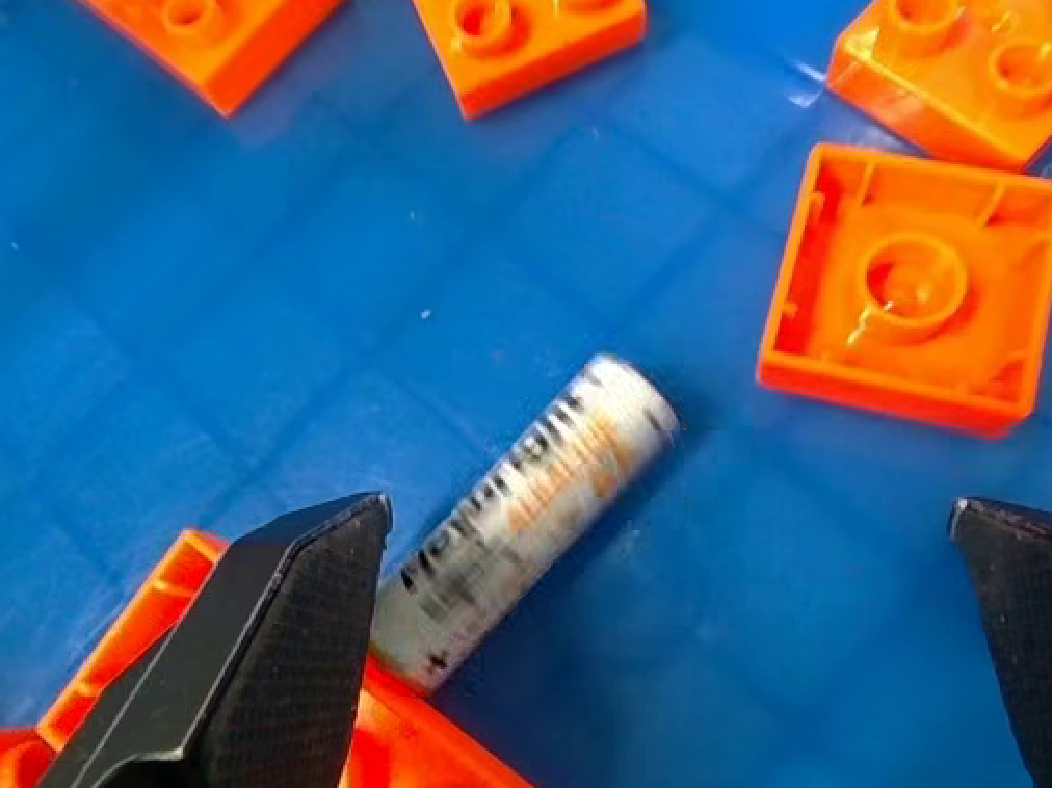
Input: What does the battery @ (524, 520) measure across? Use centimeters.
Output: 1.5 centimetres
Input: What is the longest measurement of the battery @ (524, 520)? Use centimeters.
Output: 5.1 centimetres
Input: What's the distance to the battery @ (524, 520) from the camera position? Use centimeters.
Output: 10.8 centimetres
